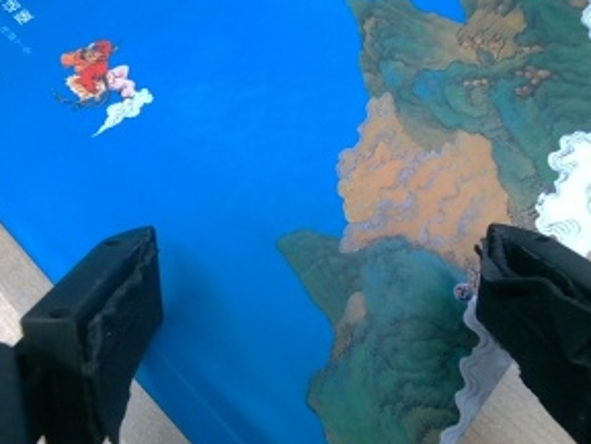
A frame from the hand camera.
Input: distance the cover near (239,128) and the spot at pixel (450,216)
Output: The cover near (239,128) and the spot at pixel (450,216) are 5.2 cm apart.
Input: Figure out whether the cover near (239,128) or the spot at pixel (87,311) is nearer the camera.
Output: The nearer to the camera, of the spot at pixel (87,311) and the cover near (239,128), is the spot at pixel (87,311).
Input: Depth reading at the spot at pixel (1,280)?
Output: The spot at pixel (1,280) sits 13.3 cm from the camera.
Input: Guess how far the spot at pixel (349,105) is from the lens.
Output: From the viewpoint of this photo, the spot at pixel (349,105) is 11.0 cm away.
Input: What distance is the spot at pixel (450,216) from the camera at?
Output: The spot at pixel (450,216) is at a depth of 9.7 cm.
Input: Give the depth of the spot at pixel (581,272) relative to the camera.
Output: The spot at pixel (581,272) sits 7.0 cm from the camera.
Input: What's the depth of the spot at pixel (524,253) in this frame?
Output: The spot at pixel (524,253) sits 7.9 cm from the camera.
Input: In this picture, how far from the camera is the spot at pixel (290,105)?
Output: In this image, the depth of the spot at pixel (290,105) is roughly 11.0 cm.
